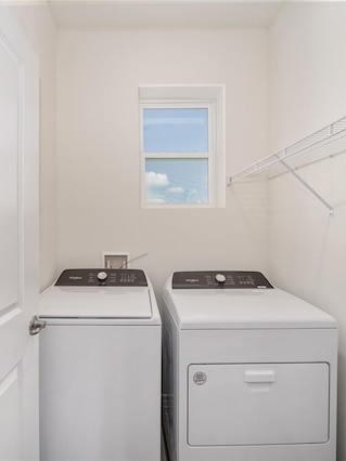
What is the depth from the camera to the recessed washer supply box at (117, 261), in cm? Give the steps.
Edges: (101, 260), (128, 261)
True size parallel to the image plane ≈ 20.1 cm
Apparent size = sqrt((128 - 101)^2 + (261 - 260)^2) = 27 px
Focal length ≈ 260 px
Distance from the camera = focal length * true size / apparent size = 260 * 20.1 / 27 = 193.6 cm
